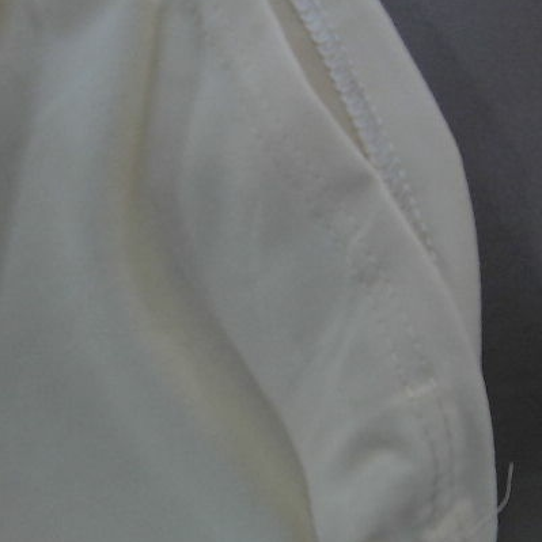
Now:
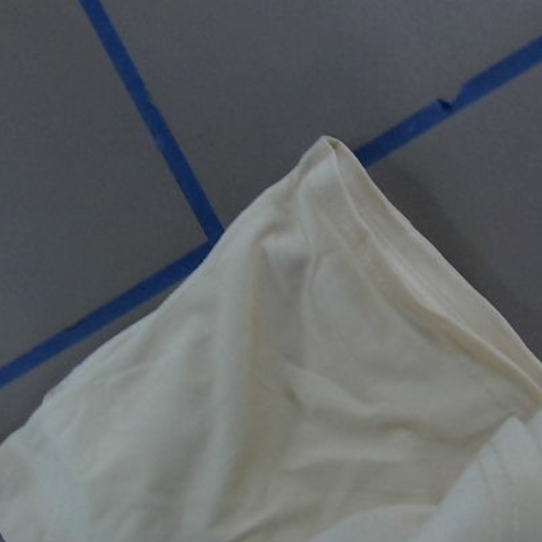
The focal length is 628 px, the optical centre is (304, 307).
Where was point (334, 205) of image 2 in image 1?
out of view
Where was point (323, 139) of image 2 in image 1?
out of view
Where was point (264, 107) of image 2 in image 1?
out of view
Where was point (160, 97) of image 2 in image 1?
out of view
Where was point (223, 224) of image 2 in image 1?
out of view
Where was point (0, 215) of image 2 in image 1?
out of view
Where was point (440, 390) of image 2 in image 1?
out of view
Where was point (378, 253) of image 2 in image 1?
out of view
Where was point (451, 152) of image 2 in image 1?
out of view
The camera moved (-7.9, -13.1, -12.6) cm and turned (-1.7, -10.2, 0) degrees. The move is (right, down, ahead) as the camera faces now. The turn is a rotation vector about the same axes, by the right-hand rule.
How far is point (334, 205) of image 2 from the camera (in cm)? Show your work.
Match in image 1: out of view, so can't triangulate
Estimated depth ≈ 29.4 cm
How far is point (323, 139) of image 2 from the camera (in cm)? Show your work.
Match in image 1: out of view, so can't triangulate
Estimated depth ≈ 29.4 cm
